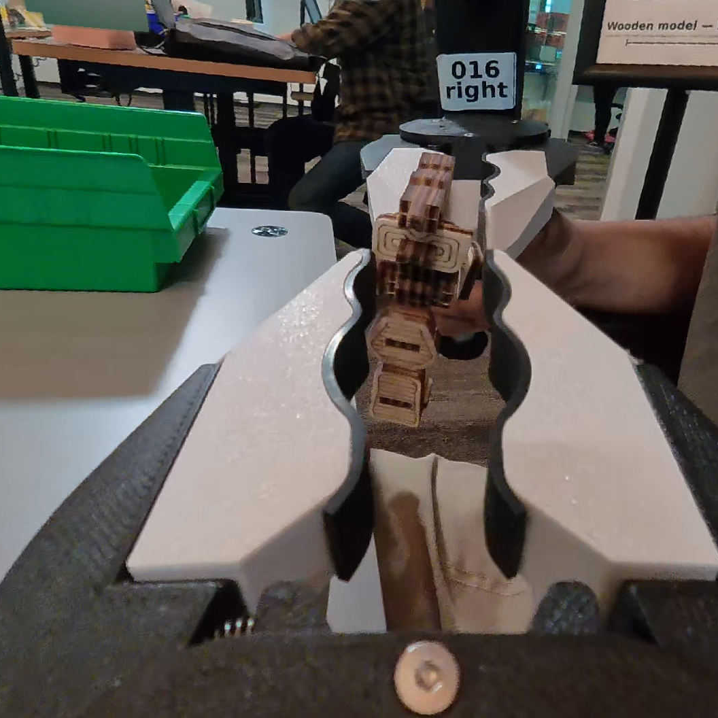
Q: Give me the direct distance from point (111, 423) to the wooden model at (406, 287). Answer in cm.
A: 21.2
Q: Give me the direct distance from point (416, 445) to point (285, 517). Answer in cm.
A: 136.7
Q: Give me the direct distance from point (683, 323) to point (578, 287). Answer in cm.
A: 8.7
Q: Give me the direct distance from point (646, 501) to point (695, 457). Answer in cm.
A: 1.2
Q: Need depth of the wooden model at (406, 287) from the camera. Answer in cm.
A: 13.6
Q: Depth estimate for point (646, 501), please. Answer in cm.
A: 6.8
